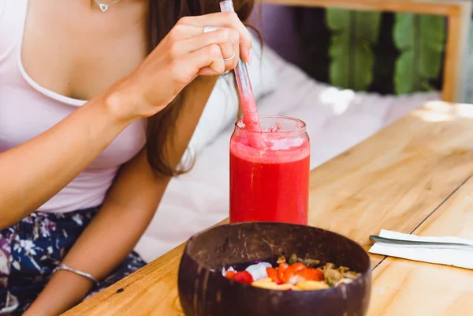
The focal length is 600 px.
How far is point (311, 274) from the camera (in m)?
0.64
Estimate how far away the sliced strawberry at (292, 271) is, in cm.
64.2
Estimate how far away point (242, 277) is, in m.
0.64
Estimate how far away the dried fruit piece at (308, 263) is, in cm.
66.7
